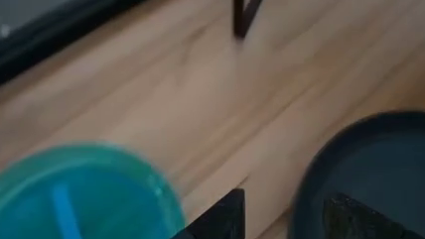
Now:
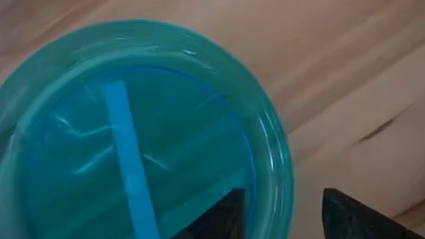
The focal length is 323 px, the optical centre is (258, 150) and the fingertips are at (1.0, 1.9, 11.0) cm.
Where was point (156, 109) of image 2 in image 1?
[90, 199]
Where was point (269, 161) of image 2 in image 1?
[171, 219]
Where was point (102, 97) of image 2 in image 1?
[49, 197]
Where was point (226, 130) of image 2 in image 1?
[140, 205]
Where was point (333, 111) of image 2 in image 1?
[208, 181]
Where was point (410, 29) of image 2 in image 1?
[251, 124]
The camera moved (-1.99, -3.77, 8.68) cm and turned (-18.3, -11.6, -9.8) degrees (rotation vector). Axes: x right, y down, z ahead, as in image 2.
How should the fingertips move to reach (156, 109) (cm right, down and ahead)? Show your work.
Match in image 1: (90, 199)
Lens distortion: small
With the camera's turn undone = (90, 199) rotated by (18.3, 11.6, 9.8) degrees = (168, 73)
Parallax in y = 73 - 109 = -36 px
Pixels from centre = 73 - 150 = -77 px
Depth = (focal length · move down - pixels from centre · move ahead) / parallax = (323 · (-3.77) - (-77) · 8.68) / (-36) = (-1217.71 - (-668.36)) / (-36) = -549.35 / (-36) = 15.3 cm
Right of the camera = (x - centre x) · depth / focal length = (156 - 258) · 15.3 / 323 = -4.8 cm
Down from the camera = (y - centre y) · depth / focal length = (109 - 150) · 15.3 / 323 = -1.9 cm
From the fingertips = (right, down, depth) - fingertips = (-4.8, -1.9, 15.3) - (1.0, 1.9, 11.0) = (-5.8, -3.8, 4.3) cm
Would closing now pinch that exact spot? no
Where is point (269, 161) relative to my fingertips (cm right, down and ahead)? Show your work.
Match in image 1: (171, 219)
Lens distortion: small
With the camera's turn undone = (171, 219) rotated by (18.3, 11.6, 9.8) degrees = (238, 105)
Parallax in y = 105 - 161 = -56 px
Pixels from centre = 105 - 150 = -45 px
Depth = (focal length · move down - pixels from centre · move ahead) / parallax = (323 · (-3.77) - (-45) · 8.68) / (-56) = (-1217.71 - (-390.6)) / (-56) = -827.11 / (-56) = 14.8 cm
Right of the camera = (x - centre x) · depth / focal length = (269 - 258) · 14.8 / 323 = 0.5 cm
Down from the camera = (y - centre y) · depth / focal length = (161 - 150) · 14.8 / 323 = 0.5 cm
From the fingertips = (right, down, depth) - fingertips = (0.5, 0.5, 14.8) - (1.0, 1.9, 11.0) = (-0.5, -1.4, 3.8) cm
Would closing now pinch that exact spot? no
